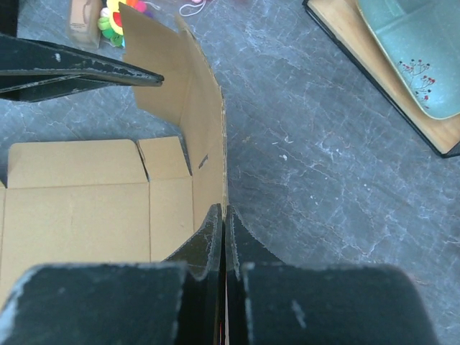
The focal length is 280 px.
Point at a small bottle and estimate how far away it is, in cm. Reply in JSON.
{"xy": [82, 29], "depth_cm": 35.5}
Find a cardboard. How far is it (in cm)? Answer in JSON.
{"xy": [104, 200], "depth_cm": 36.0}
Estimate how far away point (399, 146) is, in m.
0.39
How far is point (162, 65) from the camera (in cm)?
23.0
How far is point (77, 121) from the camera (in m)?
0.37
